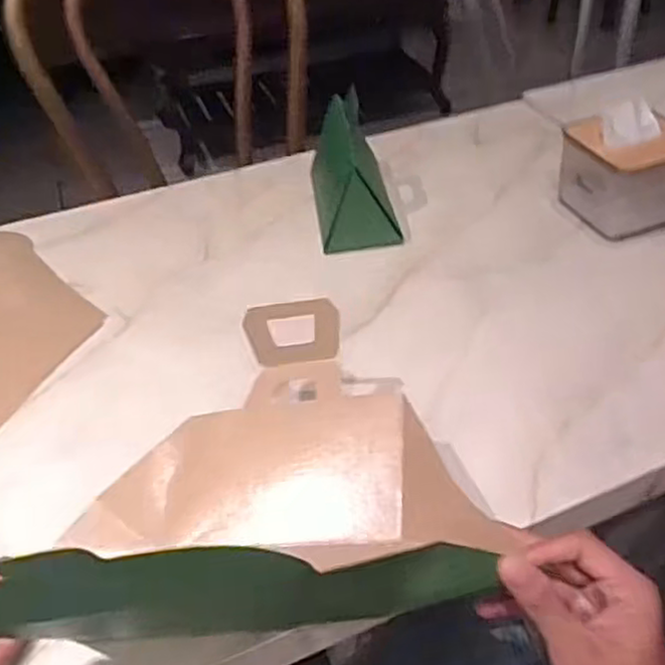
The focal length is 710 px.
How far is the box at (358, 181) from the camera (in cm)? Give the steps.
Opposite edges: (333, 96), (384, 248)
Physical size ≈ 17.1 cm
Size in the image = √((384 - 333)² + (248 - 96)²) = 160 px
Depth = focal length × physical size / size in the image = 710 × 17.1 / 160 = 75.9 cm
